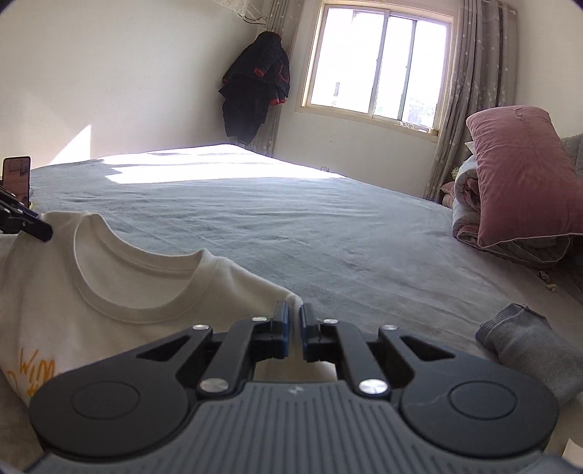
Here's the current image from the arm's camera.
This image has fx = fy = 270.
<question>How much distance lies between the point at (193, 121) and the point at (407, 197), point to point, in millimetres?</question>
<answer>Roughly 1906mm in a straight line.</answer>
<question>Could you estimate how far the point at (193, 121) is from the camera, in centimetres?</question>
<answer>Roughly 214.9cm.</answer>
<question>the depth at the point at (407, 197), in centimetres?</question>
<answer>Maybe 135.4cm.</answer>
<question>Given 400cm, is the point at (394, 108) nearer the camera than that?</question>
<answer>Yes.</answer>
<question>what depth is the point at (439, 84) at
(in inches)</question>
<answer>Approximately 79.4in.</answer>
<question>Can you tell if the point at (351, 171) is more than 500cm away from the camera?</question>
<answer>No.</answer>
